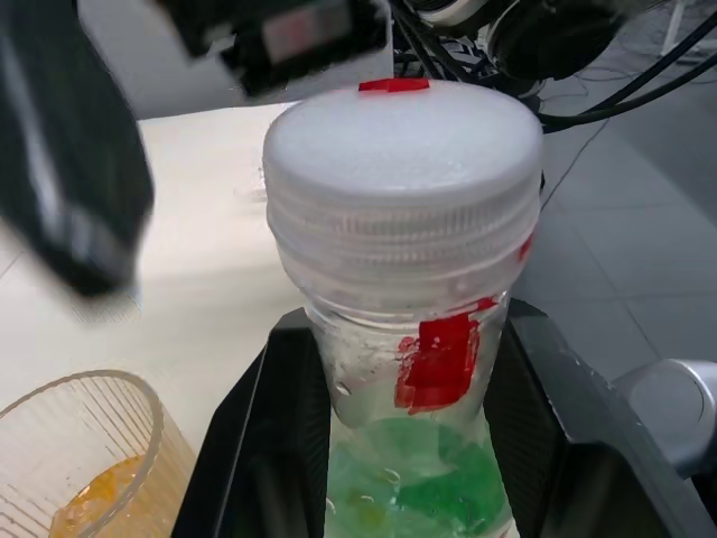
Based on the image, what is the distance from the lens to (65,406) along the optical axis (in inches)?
6.85

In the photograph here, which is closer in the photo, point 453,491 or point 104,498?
point 453,491

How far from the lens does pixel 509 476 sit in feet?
0.218

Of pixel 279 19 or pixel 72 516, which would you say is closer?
pixel 279 19

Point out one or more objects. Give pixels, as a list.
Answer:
- glass (78,454)
- cap (402,168)

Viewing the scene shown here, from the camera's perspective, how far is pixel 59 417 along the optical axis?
0.174m

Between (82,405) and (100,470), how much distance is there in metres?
0.039

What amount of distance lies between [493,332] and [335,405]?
0.029 m

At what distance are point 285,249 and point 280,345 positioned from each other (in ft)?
0.055

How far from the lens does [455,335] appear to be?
2.38 inches

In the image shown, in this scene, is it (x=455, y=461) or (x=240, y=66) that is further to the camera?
(x=240, y=66)

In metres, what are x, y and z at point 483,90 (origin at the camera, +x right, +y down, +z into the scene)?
(0.020, -0.027, 0.067)

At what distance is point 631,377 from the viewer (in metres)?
0.382

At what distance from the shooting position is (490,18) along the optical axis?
24.2cm

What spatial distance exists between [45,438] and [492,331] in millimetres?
186

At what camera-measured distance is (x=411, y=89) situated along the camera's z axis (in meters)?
0.068

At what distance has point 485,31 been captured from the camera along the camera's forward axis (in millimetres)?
252

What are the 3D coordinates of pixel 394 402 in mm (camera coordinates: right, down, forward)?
(6, 21, 69)
